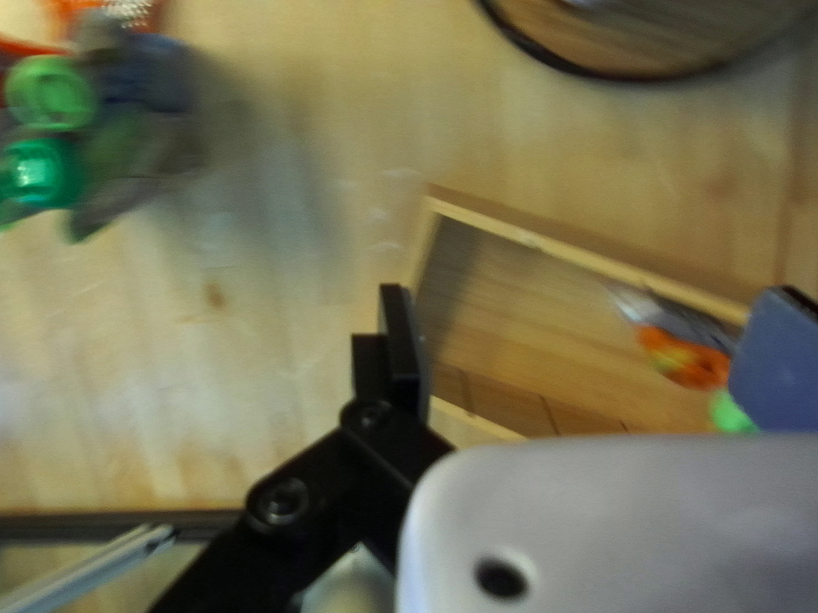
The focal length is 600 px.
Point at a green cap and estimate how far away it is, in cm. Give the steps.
Position in the image: (46, 88)
Edges: (51, 55), (51, 130)
Size in pixels = 130 − 55 = 75 px
Real size ≈ 3.1 cm
Distance from the camera = focal length × real size ÷ size in pixels = 600 × 3.1 ÷ 75 = 24.8 cm
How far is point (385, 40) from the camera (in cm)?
37.3
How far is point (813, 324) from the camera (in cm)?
13.1
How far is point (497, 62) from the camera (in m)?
0.372
